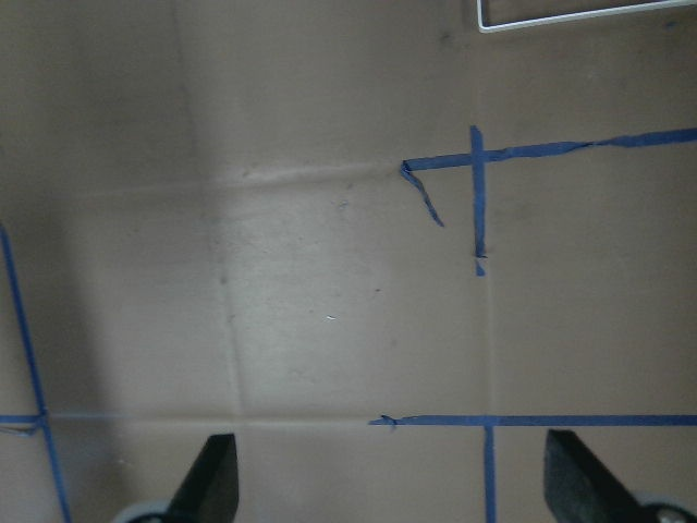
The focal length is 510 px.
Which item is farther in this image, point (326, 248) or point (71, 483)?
point (71, 483)

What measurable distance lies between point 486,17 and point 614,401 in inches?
14.04

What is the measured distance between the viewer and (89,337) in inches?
19.35

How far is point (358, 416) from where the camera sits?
1.598 feet

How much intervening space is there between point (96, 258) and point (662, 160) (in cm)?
50.8

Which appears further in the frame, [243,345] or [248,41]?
[243,345]

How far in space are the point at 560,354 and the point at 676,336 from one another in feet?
0.34

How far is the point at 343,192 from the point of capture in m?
0.45

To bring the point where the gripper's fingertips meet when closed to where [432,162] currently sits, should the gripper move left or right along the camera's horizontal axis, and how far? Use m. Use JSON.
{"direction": "right", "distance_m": 0.059}

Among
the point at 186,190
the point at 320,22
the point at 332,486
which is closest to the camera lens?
the point at 320,22

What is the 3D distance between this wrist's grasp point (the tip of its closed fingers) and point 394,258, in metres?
0.30

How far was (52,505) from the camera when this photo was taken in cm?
53.4

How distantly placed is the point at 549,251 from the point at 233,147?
291 millimetres

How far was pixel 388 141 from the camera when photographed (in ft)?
1.42

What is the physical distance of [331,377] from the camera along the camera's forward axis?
1.579 ft

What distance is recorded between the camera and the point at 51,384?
0.51m

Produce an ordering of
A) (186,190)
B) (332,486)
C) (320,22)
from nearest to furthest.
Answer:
1. (320,22)
2. (186,190)
3. (332,486)

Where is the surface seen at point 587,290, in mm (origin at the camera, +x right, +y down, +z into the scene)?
(209, 25, 447)

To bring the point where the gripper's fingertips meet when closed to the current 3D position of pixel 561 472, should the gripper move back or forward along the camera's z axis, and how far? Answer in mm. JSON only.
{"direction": "back", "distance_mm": 26}

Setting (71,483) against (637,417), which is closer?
(637,417)

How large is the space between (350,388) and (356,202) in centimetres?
17.7

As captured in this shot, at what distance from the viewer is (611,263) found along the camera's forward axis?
1.446 ft

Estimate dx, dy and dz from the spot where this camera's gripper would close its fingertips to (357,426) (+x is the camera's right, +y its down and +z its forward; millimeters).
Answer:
(-5, 102, 329)

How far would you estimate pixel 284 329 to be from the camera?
0.47m

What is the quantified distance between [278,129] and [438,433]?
0.32 metres

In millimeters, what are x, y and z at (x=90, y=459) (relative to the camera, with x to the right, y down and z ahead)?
(-267, 203, 519)

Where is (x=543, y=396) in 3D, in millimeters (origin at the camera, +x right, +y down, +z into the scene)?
(179, 125, 470)
